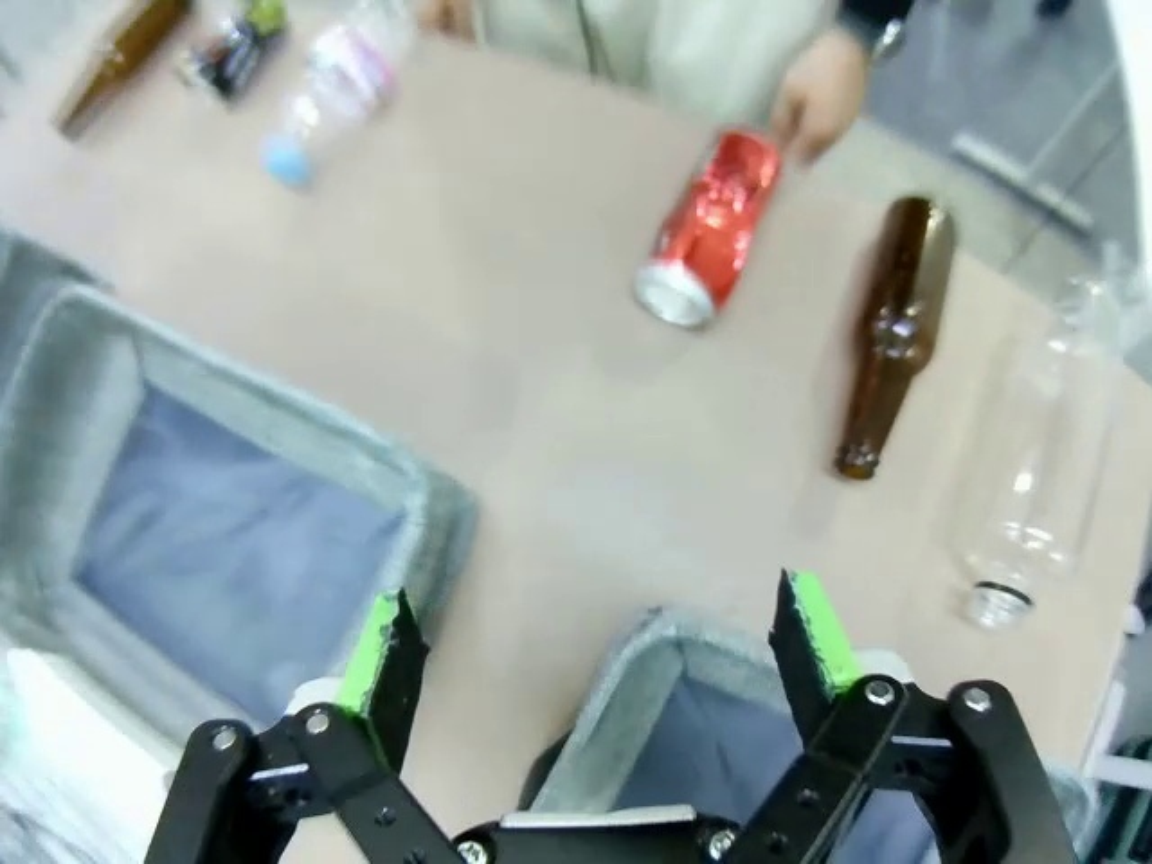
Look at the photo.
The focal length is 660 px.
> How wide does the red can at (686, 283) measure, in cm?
~5.0 cm
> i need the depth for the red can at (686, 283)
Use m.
~0.359 m
